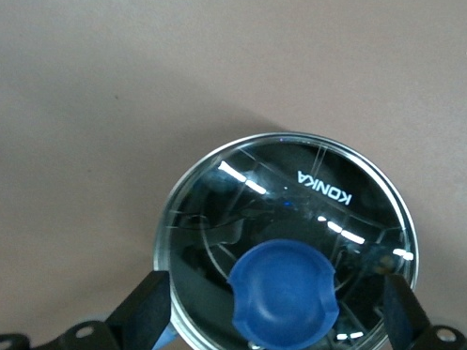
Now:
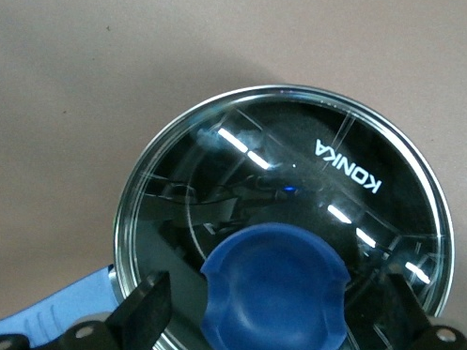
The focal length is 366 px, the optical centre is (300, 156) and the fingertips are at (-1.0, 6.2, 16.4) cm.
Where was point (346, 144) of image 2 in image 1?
[321, 170]
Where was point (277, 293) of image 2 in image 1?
[286, 290]
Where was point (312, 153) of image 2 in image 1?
[296, 180]
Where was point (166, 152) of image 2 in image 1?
[187, 196]
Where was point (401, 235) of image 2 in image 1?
[385, 228]
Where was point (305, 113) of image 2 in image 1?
[289, 151]
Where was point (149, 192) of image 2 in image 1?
[173, 225]
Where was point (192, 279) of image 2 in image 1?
[215, 292]
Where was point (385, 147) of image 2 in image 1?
[352, 169]
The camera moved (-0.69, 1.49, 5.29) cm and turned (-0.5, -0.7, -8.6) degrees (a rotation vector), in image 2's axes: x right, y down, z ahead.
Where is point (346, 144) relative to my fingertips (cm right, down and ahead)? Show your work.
Same point in image 1: (321, 170)
Lens distortion: small
Without the rotation = (321, 170) rotated by (0.5, 0.7, 8.6) degrees = (323, 170)
Disparity in y = 170 - 144 = 26 px
Pixels from centre = 170 - 156 = 14 px
Depth = (focal length * move down - pixels from centre * move ahead) / disparity = (366 * 1.49 - 14 * 5.29) / 26 = (545.34 - 74.06) / 26 = 471.28 / 26 = 18.1 cm
Right of the camera = (x - centre x) * depth / focal length = (346 - 300) * 18.1 / 366 = 2.3 cm
Down from the camera = (y - centre y) * depth / focal length = (144 - 156) * 18.1 / 366 = -0.6 cm
From the fingertips = (right, down, depth) - fingertips = (2.3, -0.6, 18.1) - (-1.0, 6.2, 16.4) = (3.3, -6.8, 1.7) cm
Between the fingers? no
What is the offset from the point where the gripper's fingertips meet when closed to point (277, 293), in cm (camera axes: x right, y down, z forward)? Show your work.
Same point in image 1: (286, 290)
Lens distortion: small, but the point shifts too little to triangulate reliably
Depth by eye: about 14.2 cm
Right of the camera = (x - centre x) * depth / focal length = (277 - 300) * 14.2 / 366 = -0.9 cm
Down from the camera = (y - centre y) * depth / focal length = (293 - 156) * 14.2 / 366 = 5.3 cm
From the fingertips = (right, down, depth) - fingertips = (-0.9, 5.3, 14.2) - (-1.0, 6.2, 16.4) = (0.1, -0.9, -2.2) cm
Between the fingers? maybe
